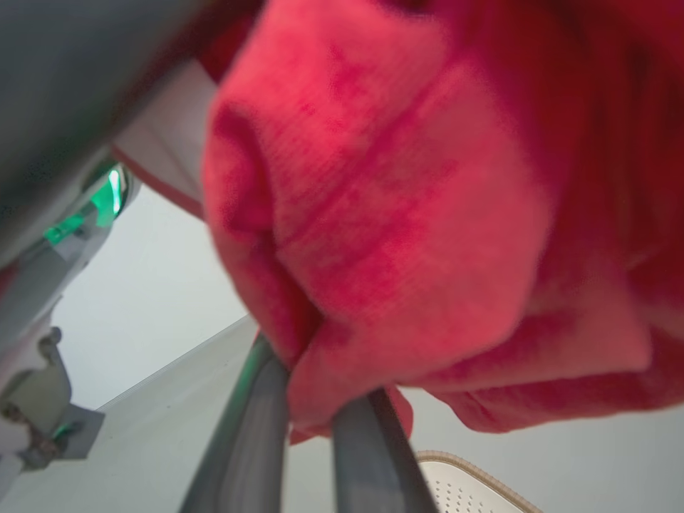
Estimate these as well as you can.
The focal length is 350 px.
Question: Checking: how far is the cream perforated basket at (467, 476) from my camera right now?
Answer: Approximately 40.5 centimetres

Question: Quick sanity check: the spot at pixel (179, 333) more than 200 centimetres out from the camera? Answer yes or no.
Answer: No

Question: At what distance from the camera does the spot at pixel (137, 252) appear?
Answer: Approximately 61.0 centimetres

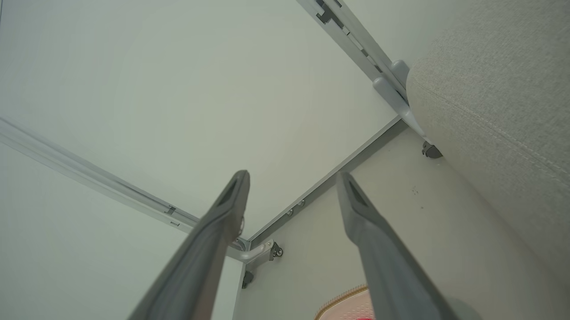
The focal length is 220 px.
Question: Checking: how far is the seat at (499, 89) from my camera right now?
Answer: Approximately 22.8 centimetres

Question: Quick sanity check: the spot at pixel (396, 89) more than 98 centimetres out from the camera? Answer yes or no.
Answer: No

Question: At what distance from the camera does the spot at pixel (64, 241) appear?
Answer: Approximately 65.4 centimetres

